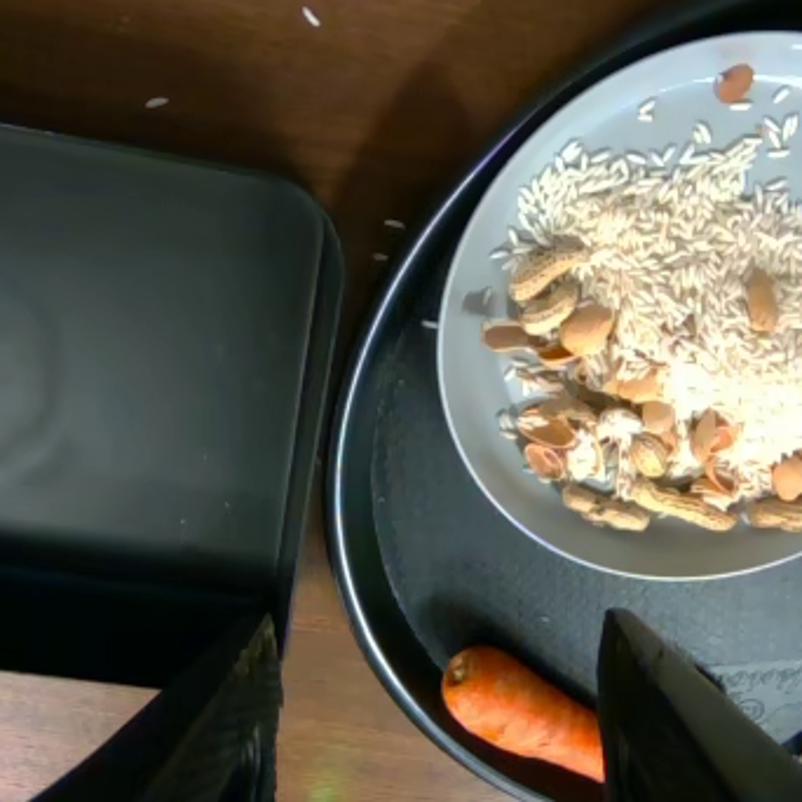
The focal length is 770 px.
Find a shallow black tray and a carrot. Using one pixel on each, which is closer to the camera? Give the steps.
Shallow black tray: at (17, 310), depth ≈ 25.7 cm
Carrot: at (507, 707), depth ≈ 29.6 cm
Depths: 25.7 < 29.6
Answer: shallow black tray
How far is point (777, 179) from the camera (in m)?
0.239
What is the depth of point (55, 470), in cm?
28.2
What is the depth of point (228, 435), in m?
0.279
